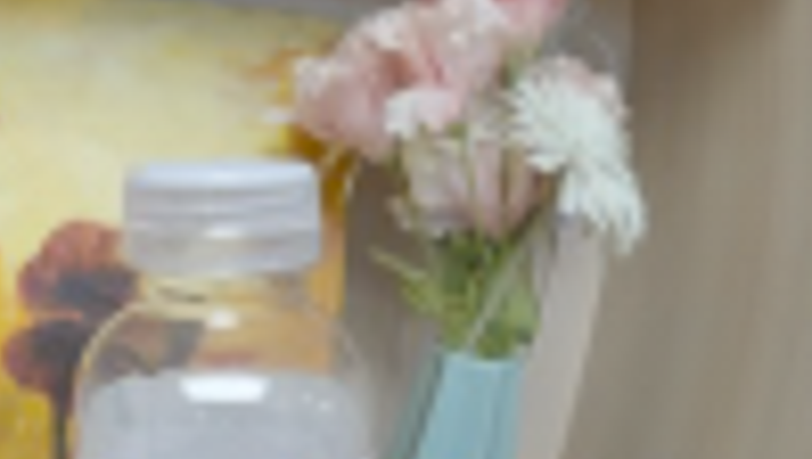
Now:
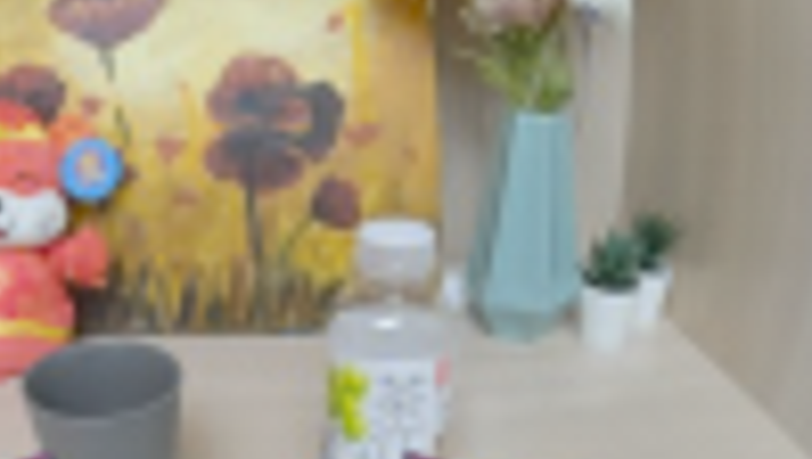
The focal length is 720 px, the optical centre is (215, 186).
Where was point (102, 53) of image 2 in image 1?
out of view
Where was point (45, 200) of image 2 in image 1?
out of view
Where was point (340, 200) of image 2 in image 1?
hidden
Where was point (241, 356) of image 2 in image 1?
out of view
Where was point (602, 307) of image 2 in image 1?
out of view
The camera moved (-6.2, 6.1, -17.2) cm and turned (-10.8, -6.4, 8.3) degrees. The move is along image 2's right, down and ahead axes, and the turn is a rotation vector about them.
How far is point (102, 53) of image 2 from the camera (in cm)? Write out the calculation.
Same point in image 1: out of view, so can't triangulate
Depth ~ 63.4 cm
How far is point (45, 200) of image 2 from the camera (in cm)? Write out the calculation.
Same point in image 1: out of view, so can't triangulate
Depth ~ 56.1 cm
